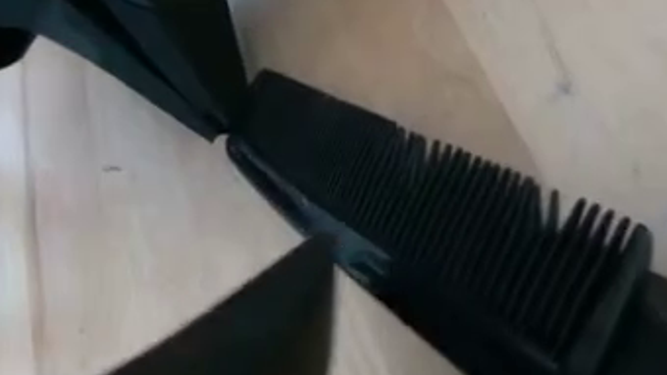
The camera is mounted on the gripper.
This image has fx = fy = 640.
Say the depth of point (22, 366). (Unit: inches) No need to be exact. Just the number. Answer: 10
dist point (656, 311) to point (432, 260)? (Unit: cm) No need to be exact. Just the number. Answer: 4
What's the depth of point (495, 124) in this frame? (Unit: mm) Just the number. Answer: 126
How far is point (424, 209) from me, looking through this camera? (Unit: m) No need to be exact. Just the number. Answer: 0.11
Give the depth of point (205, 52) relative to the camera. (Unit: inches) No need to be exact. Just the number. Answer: 6
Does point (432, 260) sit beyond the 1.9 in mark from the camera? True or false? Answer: true
